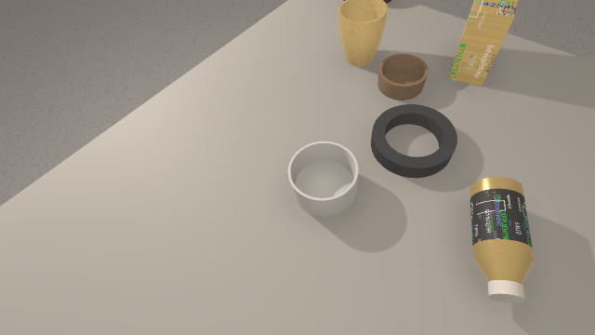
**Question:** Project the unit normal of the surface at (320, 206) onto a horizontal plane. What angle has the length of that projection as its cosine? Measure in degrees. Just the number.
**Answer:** 1

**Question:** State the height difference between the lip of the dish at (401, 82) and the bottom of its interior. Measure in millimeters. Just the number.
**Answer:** 26

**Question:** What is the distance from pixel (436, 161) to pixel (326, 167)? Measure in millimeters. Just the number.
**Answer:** 141

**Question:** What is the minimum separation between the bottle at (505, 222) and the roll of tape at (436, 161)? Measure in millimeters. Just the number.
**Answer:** 44

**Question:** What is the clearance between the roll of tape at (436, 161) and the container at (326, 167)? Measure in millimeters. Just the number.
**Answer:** 40

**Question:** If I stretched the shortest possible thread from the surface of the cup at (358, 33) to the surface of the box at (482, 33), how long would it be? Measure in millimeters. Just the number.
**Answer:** 112

